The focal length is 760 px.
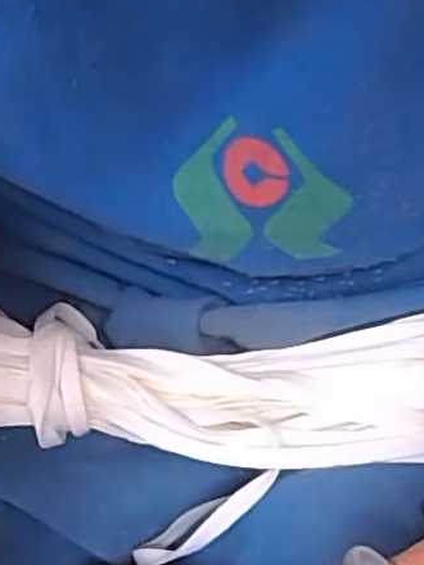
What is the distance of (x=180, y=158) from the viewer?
0.27 metres

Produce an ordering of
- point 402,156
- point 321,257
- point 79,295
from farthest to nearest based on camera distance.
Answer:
point 79,295
point 321,257
point 402,156

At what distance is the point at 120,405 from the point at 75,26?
16.2 cm

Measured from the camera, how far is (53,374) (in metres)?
0.32

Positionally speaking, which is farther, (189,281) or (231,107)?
(189,281)

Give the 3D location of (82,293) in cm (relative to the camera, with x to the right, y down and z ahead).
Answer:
(-6.0, 0.4, 35.5)

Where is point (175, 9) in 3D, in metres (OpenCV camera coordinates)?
(-0.011, -0.083, 0.223)

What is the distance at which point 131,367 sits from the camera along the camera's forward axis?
0.33m

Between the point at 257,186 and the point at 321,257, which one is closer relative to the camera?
the point at 257,186

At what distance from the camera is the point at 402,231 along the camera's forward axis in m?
0.27

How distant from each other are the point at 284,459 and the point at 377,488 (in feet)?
0.12

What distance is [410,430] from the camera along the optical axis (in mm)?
308

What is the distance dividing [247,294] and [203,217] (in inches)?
2.85

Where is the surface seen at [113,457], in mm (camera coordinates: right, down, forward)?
(-43, 76, 345)

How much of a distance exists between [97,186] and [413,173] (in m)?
0.12

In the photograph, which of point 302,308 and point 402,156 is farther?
point 302,308

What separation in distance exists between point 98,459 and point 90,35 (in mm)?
188

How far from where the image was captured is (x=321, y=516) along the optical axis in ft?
1.00

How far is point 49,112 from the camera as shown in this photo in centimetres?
26.4

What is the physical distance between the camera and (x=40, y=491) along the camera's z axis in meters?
0.33

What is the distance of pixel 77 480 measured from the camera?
33.6cm

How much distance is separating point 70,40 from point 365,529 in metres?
0.21

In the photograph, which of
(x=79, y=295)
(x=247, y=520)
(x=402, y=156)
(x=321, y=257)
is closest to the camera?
(x=402, y=156)
